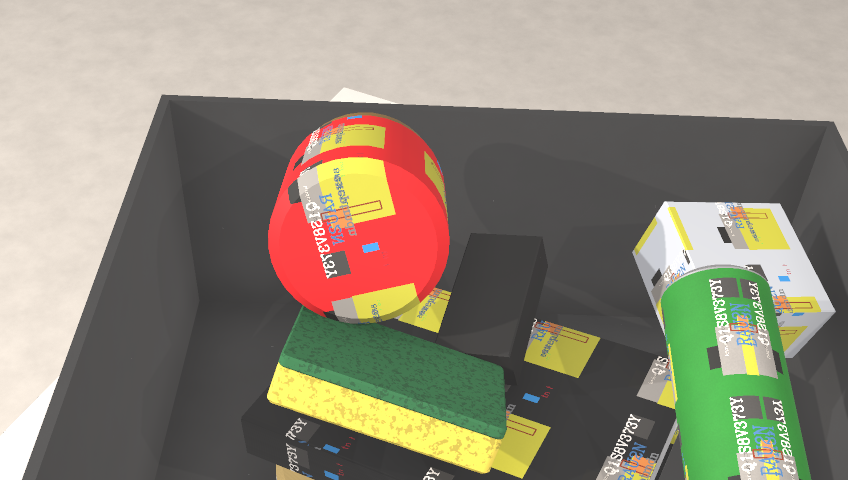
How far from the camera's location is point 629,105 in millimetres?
2301

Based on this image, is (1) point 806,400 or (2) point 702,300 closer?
(2) point 702,300

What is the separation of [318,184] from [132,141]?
174.5cm

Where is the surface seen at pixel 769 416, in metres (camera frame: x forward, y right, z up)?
(0.450, 0.149, -0.076)

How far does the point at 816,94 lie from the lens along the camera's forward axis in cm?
236.2

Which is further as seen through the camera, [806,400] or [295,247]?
[806,400]

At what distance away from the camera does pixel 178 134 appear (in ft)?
2.063

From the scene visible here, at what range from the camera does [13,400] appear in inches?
64.08

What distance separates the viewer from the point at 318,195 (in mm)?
492

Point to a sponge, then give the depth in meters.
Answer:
(393,389), 0.476 meters

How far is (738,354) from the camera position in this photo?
1.535 ft

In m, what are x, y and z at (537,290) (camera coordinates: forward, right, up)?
(0.585, 0.064, -0.028)

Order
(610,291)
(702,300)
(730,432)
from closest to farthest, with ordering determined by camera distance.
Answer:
(730,432) → (702,300) → (610,291)

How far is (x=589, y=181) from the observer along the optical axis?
2.125ft

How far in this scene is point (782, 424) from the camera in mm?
450

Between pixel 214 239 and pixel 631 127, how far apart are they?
0.278 m

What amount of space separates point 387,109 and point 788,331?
0.259 meters

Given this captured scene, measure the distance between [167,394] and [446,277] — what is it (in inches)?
7.77
